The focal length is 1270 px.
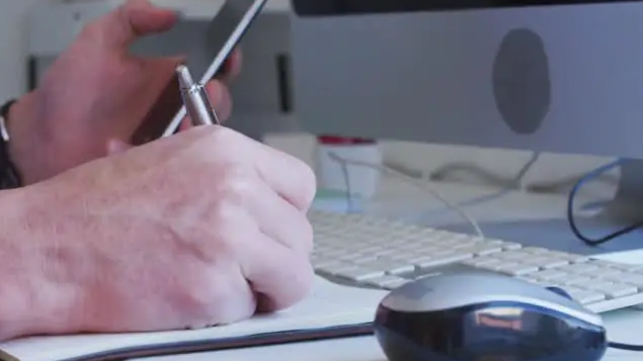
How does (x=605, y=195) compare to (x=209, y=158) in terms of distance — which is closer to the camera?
(x=209, y=158)

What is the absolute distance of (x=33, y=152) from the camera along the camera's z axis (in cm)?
89

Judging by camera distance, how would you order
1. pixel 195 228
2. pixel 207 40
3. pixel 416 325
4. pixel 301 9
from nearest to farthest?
1. pixel 416 325
2. pixel 195 228
3. pixel 207 40
4. pixel 301 9

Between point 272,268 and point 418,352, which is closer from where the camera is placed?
point 418,352

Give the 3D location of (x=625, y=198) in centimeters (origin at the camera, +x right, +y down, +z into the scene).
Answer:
(22, 1, 94)

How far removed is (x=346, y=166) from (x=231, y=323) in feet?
1.94

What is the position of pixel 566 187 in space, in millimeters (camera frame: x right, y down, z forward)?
(215, 7, 1142)

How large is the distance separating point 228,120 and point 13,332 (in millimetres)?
980

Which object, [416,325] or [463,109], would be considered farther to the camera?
[463,109]

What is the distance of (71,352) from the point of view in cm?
48

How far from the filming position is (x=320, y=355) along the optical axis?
494 mm

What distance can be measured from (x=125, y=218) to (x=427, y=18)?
42 cm

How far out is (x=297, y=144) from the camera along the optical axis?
1.26 metres

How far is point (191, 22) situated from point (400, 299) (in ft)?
3.23

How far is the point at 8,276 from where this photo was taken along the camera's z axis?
50 centimetres

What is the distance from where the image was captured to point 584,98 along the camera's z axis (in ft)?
2.52

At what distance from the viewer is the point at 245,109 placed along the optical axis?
148 cm

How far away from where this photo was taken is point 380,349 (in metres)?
0.50

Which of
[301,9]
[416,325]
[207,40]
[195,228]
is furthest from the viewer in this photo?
[301,9]

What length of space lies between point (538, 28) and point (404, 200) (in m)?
0.32

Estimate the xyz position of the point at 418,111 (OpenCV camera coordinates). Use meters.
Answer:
(0.07, -0.05, 0.91)

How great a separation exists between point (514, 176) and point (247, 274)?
715 millimetres

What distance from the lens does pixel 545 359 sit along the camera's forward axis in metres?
0.45
